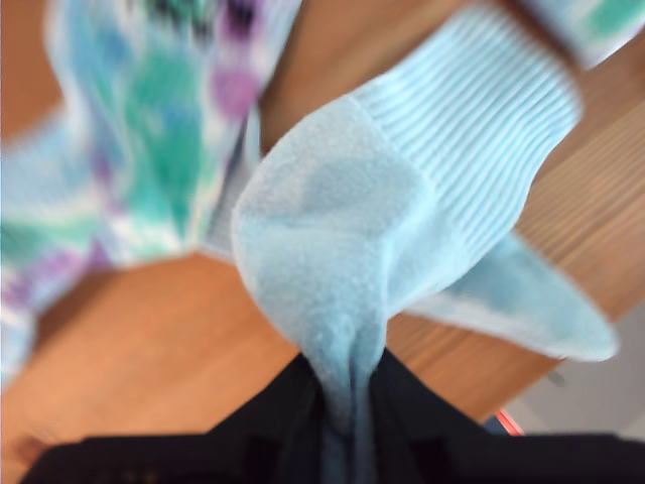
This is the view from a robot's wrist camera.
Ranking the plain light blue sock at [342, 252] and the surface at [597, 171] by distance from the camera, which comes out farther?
Between the plain light blue sock at [342, 252] and the surface at [597, 171], the one lying at greater depth is the surface at [597, 171].
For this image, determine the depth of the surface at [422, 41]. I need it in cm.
In camera coordinates, the surface at [422, 41] has a depth of 20.5 centimeters.
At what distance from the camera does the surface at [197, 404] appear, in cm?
The surface at [197, 404] sits 21.5 centimeters from the camera.
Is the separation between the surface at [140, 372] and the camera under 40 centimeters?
Yes.
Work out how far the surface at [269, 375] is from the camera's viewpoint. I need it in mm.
In camera coordinates, the surface at [269, 375] has a depth of 217 millimeters.
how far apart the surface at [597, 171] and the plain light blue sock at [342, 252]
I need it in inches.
The segment joining the surface at [597, 171] and the plain light blue sock at [342, 252] has a length of 6.3 inches.
